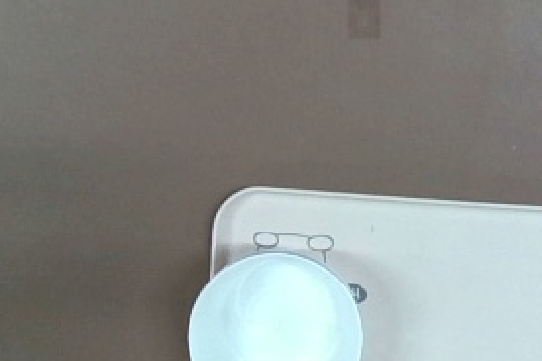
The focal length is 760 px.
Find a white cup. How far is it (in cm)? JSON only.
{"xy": [277, 326], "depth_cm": 55.9}
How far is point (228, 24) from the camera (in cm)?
55.6
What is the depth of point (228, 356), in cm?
55.1
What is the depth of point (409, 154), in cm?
56.9
